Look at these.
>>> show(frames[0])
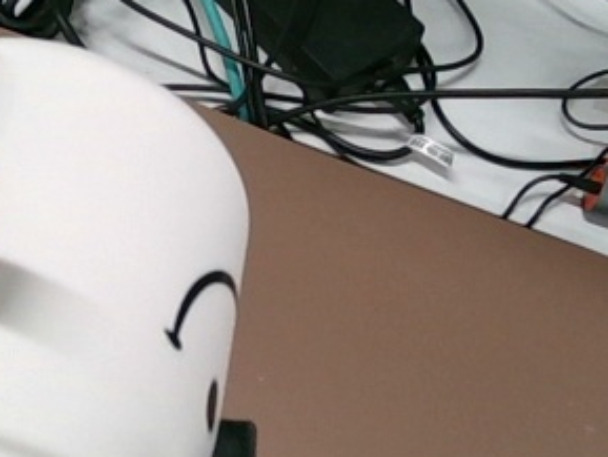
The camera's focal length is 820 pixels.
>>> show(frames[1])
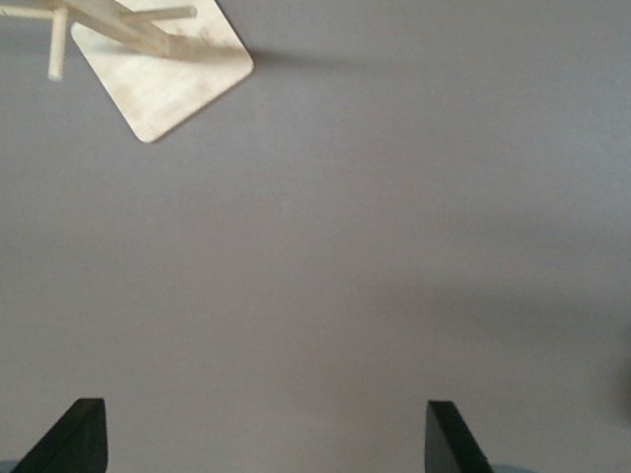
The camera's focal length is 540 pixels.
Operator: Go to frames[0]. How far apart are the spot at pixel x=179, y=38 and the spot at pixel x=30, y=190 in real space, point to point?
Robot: Looks like 0.435m.
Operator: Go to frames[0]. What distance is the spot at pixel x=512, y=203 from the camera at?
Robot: About 0.525m.
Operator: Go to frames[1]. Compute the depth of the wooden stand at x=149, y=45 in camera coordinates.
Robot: The wooden stand at x=149, y=45 sits about 0.552m away.
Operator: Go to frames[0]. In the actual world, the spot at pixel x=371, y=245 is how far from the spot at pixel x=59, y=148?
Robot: Roughly 0.359m.
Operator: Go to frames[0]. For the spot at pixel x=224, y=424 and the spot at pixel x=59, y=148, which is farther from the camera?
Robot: Farther: the spot at pixel x=224, y=424
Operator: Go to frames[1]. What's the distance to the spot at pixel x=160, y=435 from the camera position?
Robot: That's 0.681m.
